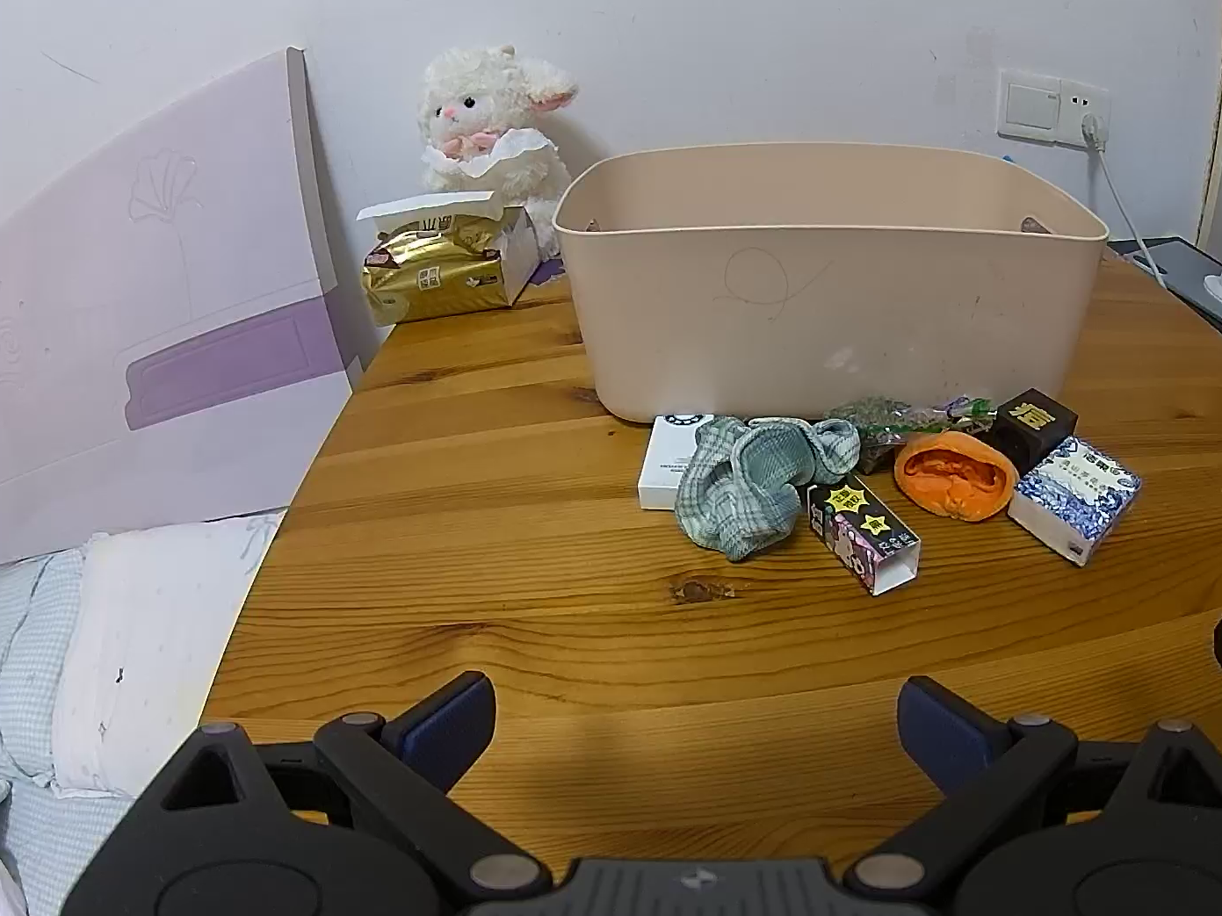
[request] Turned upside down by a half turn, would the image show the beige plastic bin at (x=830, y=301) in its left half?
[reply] yes
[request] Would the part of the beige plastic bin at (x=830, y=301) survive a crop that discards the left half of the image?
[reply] yes
